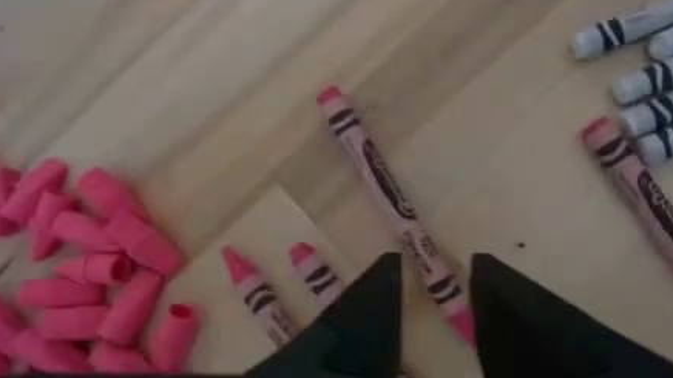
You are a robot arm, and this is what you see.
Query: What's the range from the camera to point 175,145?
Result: 178 mm.
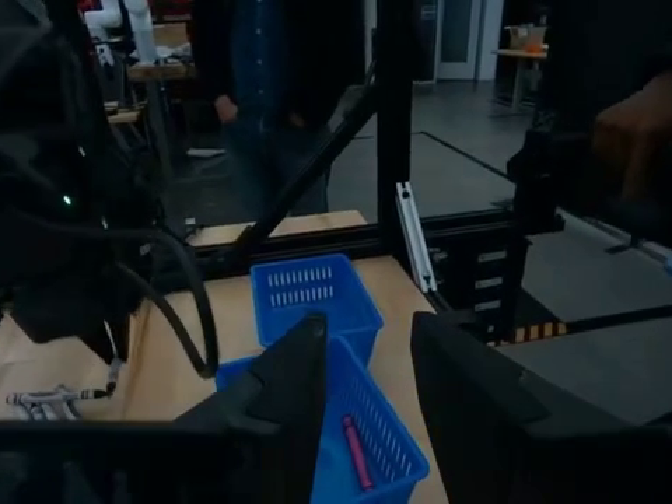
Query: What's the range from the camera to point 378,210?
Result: 643 mm.
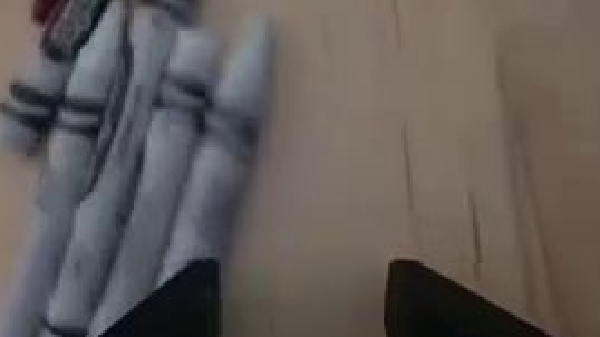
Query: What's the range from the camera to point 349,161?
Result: 117 mm.
